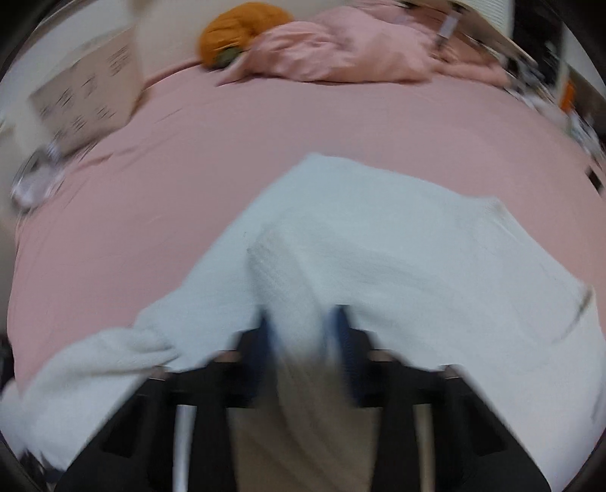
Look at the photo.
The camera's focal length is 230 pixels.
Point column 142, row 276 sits 0.138 m from the camera.
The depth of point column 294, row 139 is 0.221 m.
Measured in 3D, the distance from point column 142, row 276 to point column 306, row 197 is 0.130 m.
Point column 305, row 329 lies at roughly 0.102 m from the camera.
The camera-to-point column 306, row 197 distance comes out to 0.156 m.
